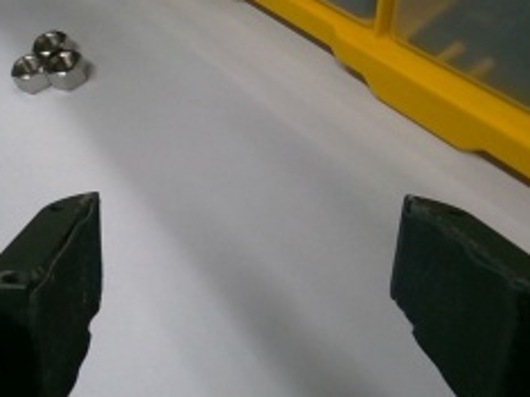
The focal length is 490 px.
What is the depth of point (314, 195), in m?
0.211
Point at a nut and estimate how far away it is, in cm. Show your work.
Location: (66, 66)
Edges: (46, 69), (86, 69)
Apparent size = 86 - 46 = 40 px
Real size: about 2.3 cm
Distance from the camera = focal length * real size / apparent size = 490 * 2.3 / 40 = 28.2 cm
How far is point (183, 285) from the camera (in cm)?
19.9
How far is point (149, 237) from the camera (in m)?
0.215
